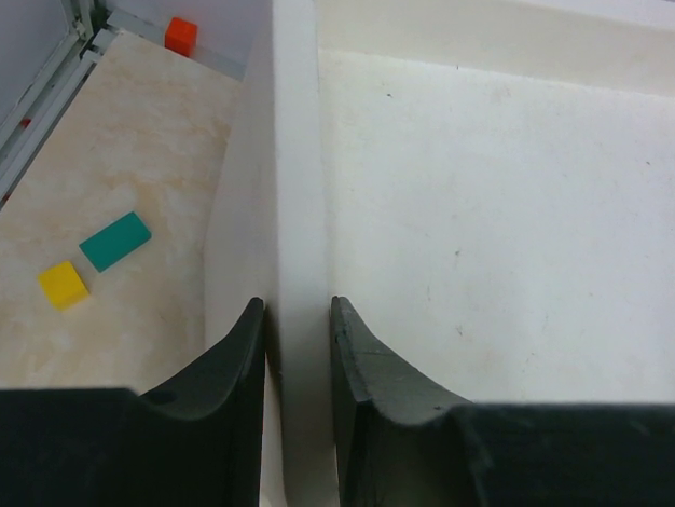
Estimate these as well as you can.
Need the left-right offset of the yellow brick at [60, 281] wrt the fingertips. A rough figure will do.
Answer: Left by 176 mm
Work out how far the gripper fingertips are from the green brick at [124, 236]. A rough figure will do.
Answer: ~267 mm
Along the gripper's forward direction, how far do the fingertips have left to the yellow brick at [60, 281]? A rough figure will do.
Answer: ~118 mm
